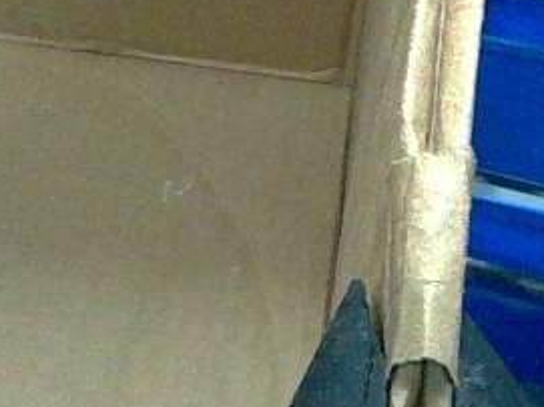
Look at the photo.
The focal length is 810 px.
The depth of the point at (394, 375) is 7.9 centimeters.
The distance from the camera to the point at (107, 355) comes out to 26.5 centimeters.
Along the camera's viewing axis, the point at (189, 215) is 28.7 centimeters out.
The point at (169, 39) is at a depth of 30.5 centimeters.
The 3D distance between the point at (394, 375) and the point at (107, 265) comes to 21.2 centimeters.
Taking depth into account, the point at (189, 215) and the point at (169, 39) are 7.0 centimeters apart.
